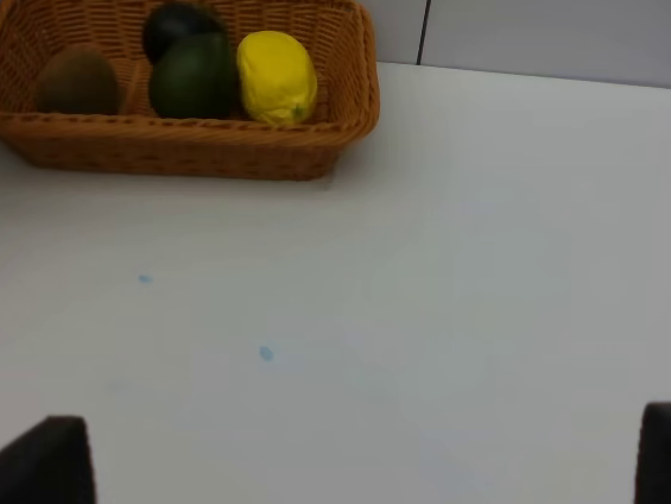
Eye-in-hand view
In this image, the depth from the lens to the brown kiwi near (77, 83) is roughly 53.1 centimeters.
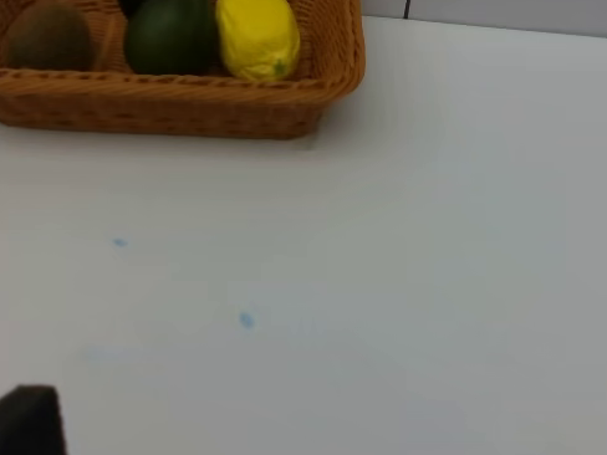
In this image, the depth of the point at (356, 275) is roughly 48.1 centimeters.
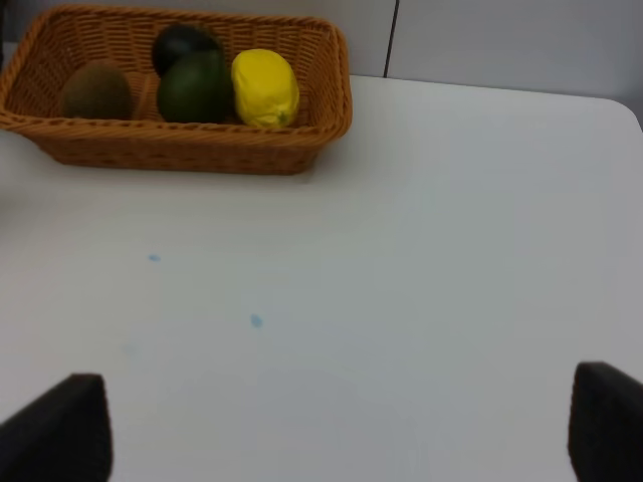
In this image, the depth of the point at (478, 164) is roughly 59.9 centimeters.
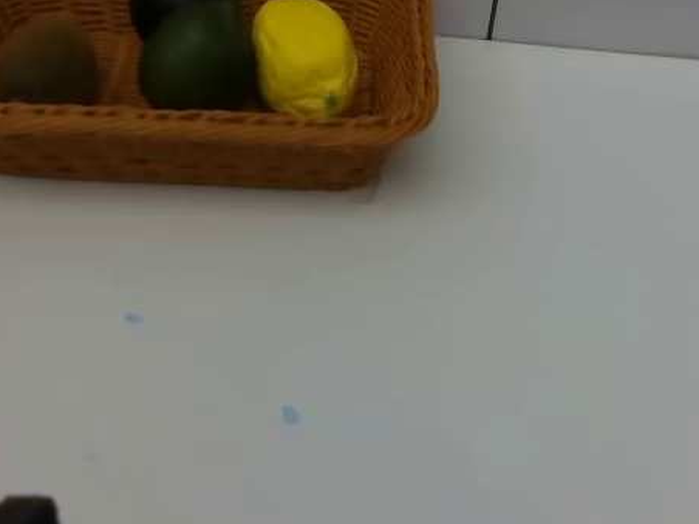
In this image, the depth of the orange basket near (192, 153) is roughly 52.9 centimeters.
